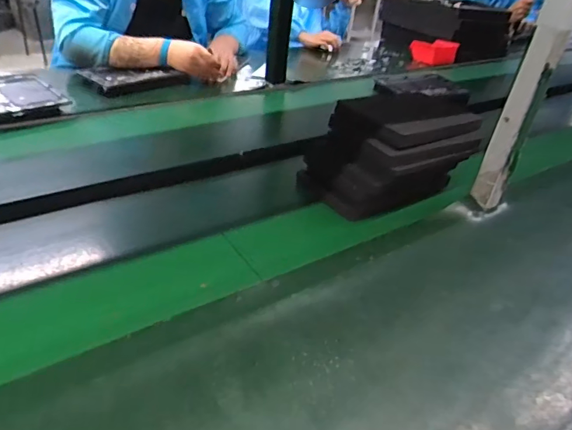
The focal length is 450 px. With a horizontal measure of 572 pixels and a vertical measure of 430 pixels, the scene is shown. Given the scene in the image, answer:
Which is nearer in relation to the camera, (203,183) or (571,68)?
(203,183)

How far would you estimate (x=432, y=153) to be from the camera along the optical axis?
28.38 inches

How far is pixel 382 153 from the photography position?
0.718 metres

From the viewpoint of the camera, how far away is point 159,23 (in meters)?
1.326

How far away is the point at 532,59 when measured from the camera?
66.4cm

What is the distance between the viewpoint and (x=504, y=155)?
2.438ft

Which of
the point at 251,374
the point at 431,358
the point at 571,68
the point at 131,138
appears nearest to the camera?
the point at 251,374

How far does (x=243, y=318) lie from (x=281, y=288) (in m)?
0.074

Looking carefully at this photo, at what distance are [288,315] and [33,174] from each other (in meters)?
0.591

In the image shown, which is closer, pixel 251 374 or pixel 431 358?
pixel 251 374

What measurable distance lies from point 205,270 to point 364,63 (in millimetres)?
1114

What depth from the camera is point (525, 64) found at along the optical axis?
26.61 inches

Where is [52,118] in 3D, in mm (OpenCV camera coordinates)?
(-501, -206, 966)

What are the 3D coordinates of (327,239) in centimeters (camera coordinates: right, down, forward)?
(6.4, 3.9, 70.3)

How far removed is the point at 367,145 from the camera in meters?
0.734

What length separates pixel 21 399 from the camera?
438mm

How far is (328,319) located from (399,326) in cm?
9.5

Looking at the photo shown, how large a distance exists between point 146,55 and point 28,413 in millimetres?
976

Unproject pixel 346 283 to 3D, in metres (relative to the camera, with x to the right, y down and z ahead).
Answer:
(0.086, 0.097, 0.636)

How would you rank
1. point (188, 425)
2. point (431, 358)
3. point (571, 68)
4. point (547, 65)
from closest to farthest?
point (188, 425) → point (431, 358) → point (547, 65) → point (571, 68)

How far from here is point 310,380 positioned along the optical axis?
0.517 m

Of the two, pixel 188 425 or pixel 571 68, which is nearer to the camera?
pixel 188 425

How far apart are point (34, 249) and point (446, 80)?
1167 mm
